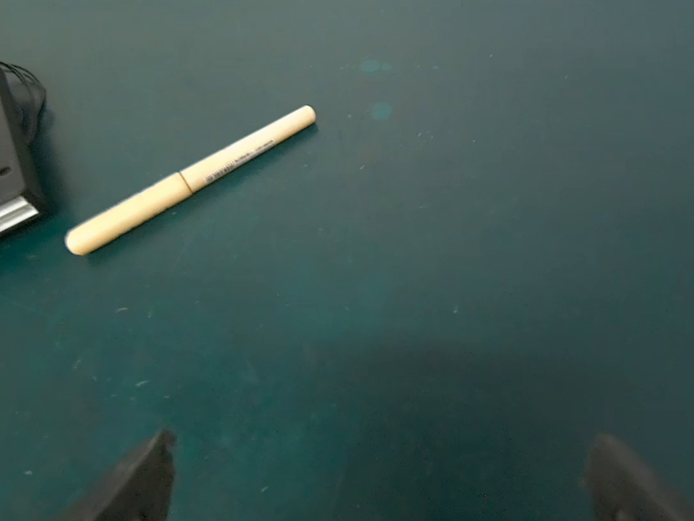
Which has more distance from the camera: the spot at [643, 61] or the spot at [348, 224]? spot at [643, 61]
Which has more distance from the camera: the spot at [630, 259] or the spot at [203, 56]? spot at [203, 56]
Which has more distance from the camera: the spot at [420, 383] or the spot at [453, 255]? spot at [453, 255]
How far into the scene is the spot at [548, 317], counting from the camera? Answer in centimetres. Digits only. 17.6
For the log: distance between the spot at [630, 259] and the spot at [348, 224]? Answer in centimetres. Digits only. 13.0
